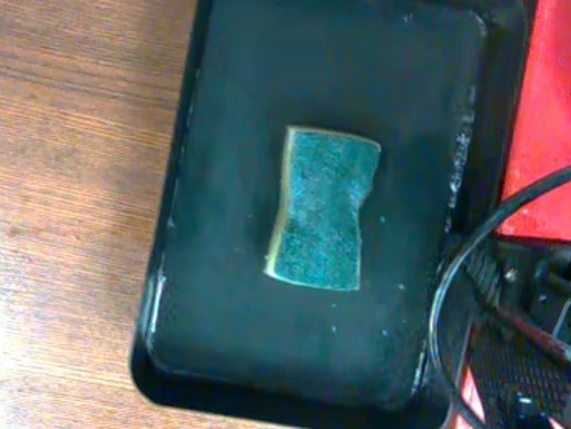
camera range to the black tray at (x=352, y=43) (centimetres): 31.7
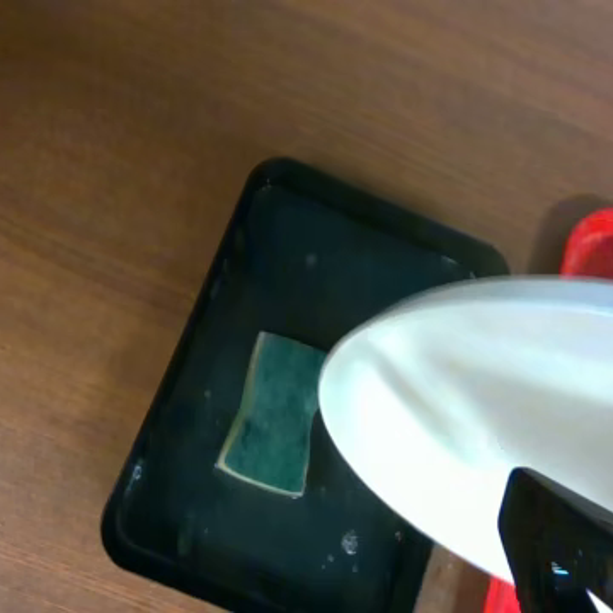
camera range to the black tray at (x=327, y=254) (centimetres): 39.5
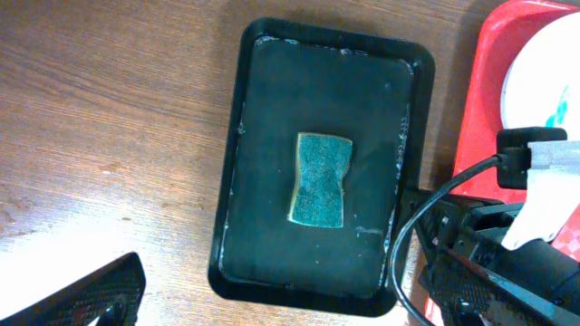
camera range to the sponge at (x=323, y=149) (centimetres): 30.8
